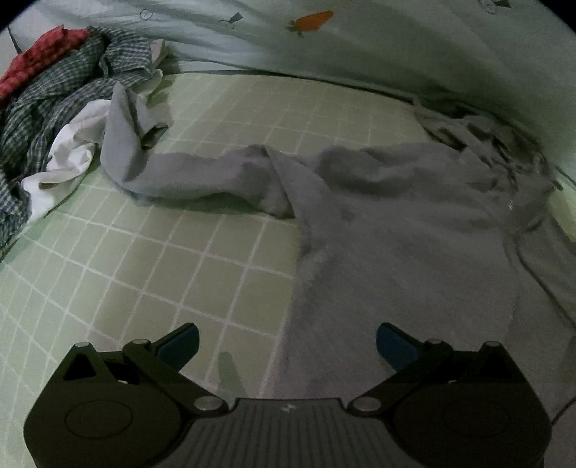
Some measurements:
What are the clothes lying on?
They are lying on a pale green checked sheet.
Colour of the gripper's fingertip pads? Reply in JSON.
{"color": "blue"}
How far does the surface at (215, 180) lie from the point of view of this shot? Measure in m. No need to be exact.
Approximately 0.22m.
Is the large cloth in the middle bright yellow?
No, the large cloth in the middle is grey.
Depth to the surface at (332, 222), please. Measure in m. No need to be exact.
Approximately 0.20m.
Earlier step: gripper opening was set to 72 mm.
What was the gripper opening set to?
72 mm
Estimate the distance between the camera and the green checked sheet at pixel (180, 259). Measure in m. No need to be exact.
Approximately 0.20m.
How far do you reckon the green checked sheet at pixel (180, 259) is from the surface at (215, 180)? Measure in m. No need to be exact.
Approximately 0.07m.
